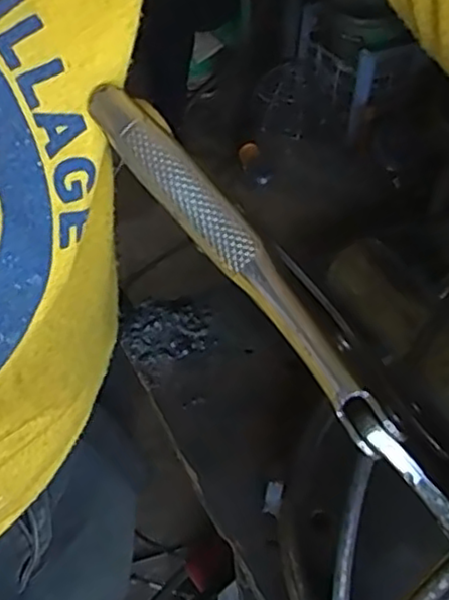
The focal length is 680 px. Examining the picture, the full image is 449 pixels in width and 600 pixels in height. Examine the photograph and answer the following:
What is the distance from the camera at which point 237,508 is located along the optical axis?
0.877 feet

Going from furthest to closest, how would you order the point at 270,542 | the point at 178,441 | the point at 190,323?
the point at 190,323 → the point at 178,441 → the point at 270,542

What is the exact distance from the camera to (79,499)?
0.448m

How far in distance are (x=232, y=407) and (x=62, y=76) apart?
16.5 centimetres

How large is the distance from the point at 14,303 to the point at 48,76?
0.218 ft

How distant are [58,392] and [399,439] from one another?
0.395 ft

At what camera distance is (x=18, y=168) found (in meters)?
0.191

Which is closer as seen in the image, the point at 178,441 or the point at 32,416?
the point at 32,416

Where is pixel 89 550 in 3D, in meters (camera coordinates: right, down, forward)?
(-0.103, 0.190, 0.522)

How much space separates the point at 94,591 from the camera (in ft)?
1.861

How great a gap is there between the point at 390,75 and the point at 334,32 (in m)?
0.186

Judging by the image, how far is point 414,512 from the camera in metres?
0.267

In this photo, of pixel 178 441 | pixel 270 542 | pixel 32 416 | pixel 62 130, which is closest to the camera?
pixel 62 130

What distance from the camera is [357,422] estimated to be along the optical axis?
0.559 ft

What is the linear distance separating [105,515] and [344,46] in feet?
5.012

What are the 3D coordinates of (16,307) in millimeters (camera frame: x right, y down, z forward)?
(-62, 2, 203)

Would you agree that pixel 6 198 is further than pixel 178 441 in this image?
No

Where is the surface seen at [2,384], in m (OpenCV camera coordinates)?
(-0.072, 0.027, 0.221)

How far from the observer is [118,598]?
61.1 centimetres

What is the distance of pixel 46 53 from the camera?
0.601 ft

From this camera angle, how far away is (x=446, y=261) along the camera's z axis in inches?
13.97

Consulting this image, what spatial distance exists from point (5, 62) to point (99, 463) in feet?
1.034

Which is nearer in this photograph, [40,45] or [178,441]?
[40,45]
